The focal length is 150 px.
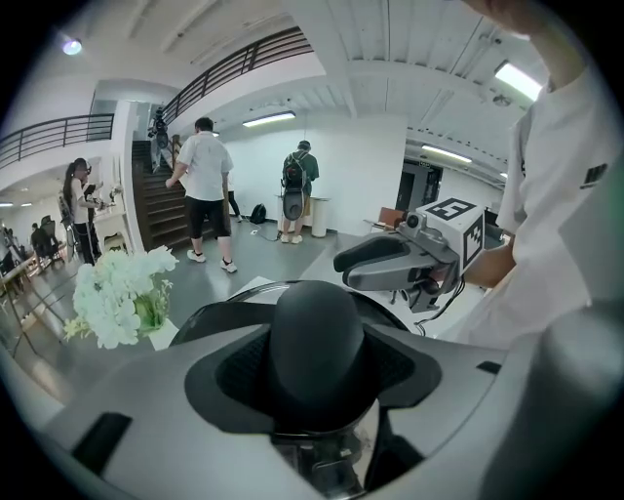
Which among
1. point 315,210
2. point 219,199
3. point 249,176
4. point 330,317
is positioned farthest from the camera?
point 249,176

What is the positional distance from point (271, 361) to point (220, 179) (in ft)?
5.693

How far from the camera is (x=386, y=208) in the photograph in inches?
101.05

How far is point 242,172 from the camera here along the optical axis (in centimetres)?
330.4

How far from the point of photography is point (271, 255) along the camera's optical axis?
80.13 inches

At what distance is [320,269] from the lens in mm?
2022

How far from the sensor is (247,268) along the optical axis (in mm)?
1700

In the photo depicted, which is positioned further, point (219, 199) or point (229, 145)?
point (229, 145)

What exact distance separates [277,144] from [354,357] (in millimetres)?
3783

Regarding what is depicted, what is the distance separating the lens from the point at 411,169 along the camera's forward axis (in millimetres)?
4374

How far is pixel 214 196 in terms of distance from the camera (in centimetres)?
126.1

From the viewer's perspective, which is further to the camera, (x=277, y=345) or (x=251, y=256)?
(x=251, y=256)

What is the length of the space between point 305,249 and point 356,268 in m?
2.130

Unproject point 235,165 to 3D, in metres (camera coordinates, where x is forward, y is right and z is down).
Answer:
(3.288, -2.091, -2.298)

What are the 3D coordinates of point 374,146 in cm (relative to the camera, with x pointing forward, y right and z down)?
(229.0, 111.7, -196.5)

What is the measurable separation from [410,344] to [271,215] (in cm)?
371.4

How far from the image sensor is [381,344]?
78mm

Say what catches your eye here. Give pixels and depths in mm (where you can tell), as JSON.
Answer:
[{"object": "staircase", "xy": [164, 207]}, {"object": "knob", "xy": [317, 337], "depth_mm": 88}]
